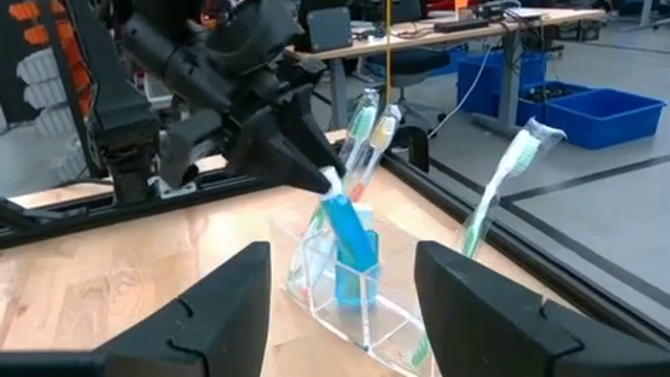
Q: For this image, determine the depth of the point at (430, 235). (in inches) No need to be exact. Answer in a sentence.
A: Relative to the camera, the point at (430, 235) sits at a depth of 21 in.
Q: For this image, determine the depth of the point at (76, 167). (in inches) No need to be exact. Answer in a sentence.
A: Relative to the camera, the point at (76, 167) sits at a depth of 96 in.
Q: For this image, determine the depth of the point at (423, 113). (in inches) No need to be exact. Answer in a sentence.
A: Relative to the camera, the point at (423, 113) sits at a depth of 138 in.
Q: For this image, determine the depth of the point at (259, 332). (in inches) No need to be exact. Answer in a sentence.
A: Relative to the camera, the point at (259, 332) sits at a depth of 3 in.
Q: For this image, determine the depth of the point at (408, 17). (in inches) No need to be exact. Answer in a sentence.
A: Relative to the camera, the point at (408, 17) sits at a depth of 122 in.
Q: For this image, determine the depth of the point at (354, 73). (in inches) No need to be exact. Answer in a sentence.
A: Relative to the camera, the point at (354, 73) sits at a depth of 139 in.
